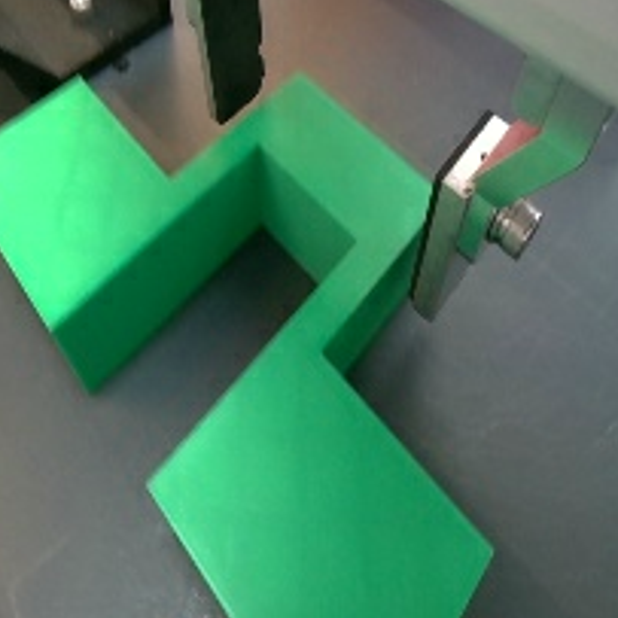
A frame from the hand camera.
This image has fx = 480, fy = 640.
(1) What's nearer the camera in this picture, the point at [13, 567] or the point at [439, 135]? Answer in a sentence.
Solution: Between the point at [13, 567] and the point at [439, 135], the one closer to the camera is the point at [13, 567].
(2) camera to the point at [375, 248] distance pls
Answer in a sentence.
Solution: The estimated depth of the point at [375, 248] from the camera is 5.2 inches.
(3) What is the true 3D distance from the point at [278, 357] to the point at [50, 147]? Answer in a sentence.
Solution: The segment joining the point at [278, 357] and the point at [50, 147] has a length of 3.5 inches.
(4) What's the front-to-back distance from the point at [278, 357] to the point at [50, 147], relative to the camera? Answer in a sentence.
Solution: From the viewpoint, the point at [50, 147] is farther than the point at [278, 357] by approximately 1.0 inches.
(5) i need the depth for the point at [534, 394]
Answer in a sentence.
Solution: From the look of it, the point at [534, 394] is 5.9 inches from the camera.
